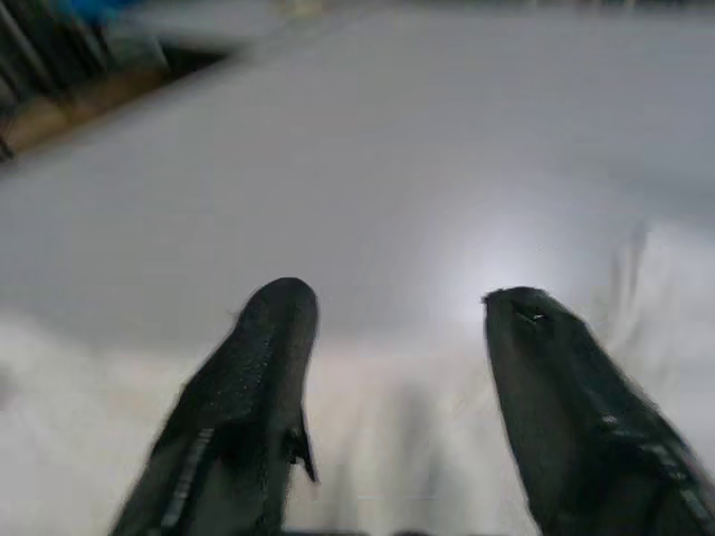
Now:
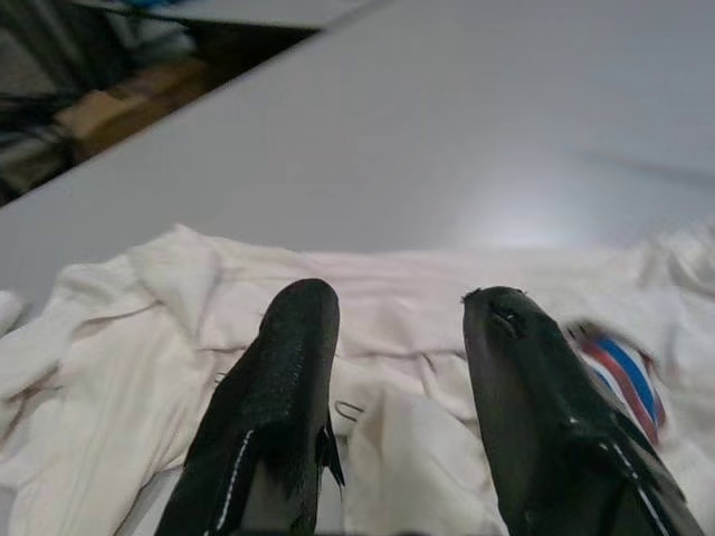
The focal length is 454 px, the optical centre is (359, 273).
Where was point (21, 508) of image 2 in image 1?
out of view
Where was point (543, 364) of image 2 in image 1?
on the gripper
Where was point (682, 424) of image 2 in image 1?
out of view
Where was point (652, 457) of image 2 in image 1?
on the gripper
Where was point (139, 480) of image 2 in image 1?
out of view
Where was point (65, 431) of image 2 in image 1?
out of view
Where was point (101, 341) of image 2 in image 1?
out of view
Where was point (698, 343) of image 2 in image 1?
out of view
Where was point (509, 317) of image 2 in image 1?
on the gripper
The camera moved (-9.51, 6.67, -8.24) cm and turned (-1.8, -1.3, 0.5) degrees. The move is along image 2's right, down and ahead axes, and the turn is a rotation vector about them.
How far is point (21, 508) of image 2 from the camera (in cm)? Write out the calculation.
In image 1: out of view, so can't triangulate
Depth ≈ 24.0 cm
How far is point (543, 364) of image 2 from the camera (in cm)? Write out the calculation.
In image 1: it moves with the camera, so can't triangulate
Depth ≈ 6.8 cm
